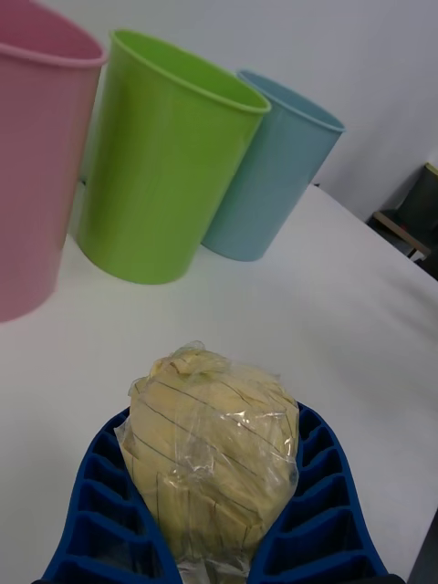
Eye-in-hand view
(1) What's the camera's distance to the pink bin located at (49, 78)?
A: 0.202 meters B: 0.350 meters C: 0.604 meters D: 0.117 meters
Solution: A
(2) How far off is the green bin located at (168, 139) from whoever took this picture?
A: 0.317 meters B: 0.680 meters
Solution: A
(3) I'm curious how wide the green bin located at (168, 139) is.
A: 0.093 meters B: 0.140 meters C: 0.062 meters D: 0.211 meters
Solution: B
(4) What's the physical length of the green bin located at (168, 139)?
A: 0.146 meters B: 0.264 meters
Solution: B
